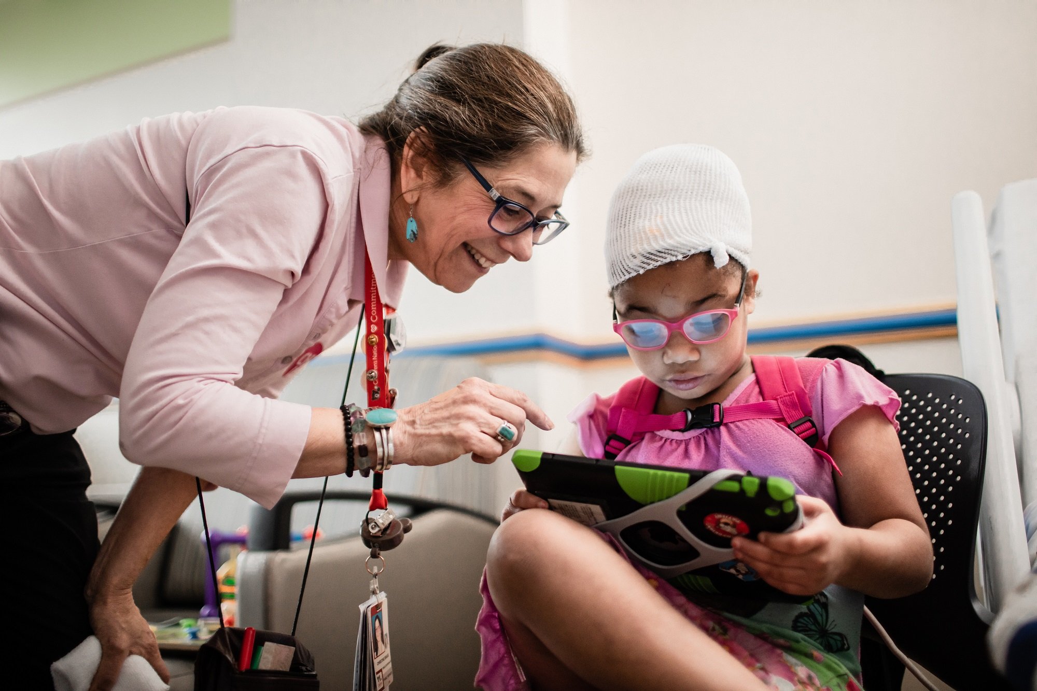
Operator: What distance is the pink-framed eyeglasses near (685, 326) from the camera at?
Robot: 87 centimeters, roughly.
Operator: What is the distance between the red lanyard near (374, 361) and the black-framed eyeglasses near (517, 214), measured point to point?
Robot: approx 21 centimeters
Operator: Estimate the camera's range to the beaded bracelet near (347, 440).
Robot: 81 centimeters, roughly.
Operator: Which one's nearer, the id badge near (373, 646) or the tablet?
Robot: The tablet is nearer.
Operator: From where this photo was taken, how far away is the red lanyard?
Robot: 97 centimeters or so.
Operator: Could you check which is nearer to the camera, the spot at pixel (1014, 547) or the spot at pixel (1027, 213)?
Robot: The spot at pixel (1014, 547).
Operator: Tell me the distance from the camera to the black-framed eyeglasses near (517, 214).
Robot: 95 centimeters from the camera.
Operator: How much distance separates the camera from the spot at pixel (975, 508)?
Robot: It's 91 centimeters away.
